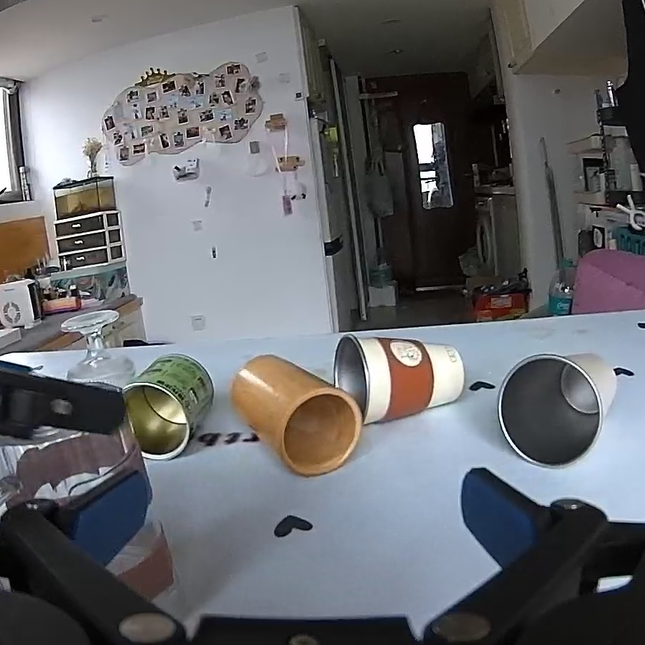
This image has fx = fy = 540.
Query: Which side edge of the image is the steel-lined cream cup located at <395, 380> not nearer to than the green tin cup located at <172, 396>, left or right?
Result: left
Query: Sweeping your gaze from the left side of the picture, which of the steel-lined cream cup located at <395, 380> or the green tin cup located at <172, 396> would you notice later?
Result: the steel-lined cream cup
